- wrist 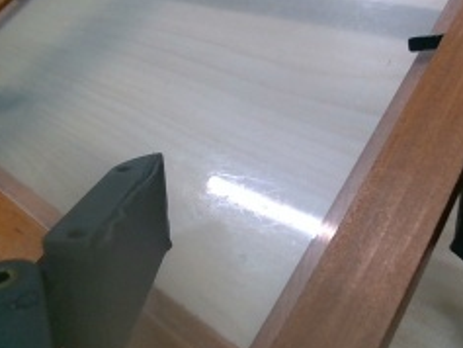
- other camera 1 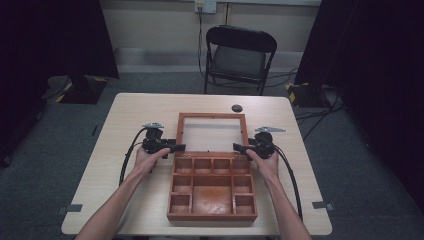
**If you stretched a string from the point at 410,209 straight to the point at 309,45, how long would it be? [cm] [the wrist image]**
14.1 cm.

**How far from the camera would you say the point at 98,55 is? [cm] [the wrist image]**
26.9 cm.

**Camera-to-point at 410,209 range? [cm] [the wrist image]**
7.8 cm.

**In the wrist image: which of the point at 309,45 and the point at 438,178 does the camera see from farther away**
The point at 309,45.

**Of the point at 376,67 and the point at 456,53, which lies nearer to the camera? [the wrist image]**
The point at 456,53.

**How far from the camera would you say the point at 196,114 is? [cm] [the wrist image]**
20.5 cm.

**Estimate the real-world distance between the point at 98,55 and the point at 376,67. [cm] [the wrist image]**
17.3 cm.

